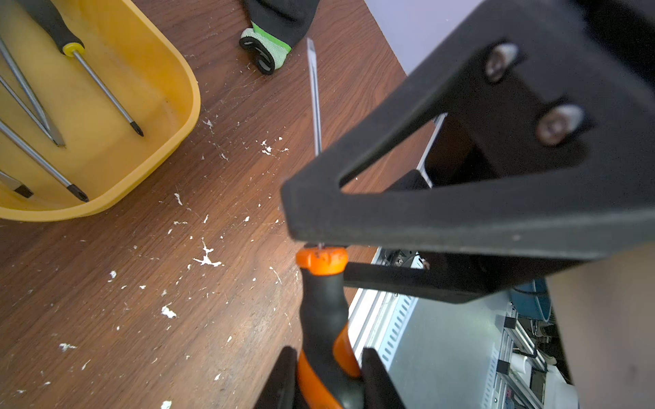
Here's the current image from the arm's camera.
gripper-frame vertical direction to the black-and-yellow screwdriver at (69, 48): Up.
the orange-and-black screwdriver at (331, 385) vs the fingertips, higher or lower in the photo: Lower.
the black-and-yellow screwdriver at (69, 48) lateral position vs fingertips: 8.6 inches left.
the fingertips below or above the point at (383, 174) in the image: Below.
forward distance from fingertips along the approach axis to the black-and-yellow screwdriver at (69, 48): 6.8 inches.
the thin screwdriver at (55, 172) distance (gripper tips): 10.0 inches.
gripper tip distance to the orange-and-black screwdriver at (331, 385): 1.1 inches.
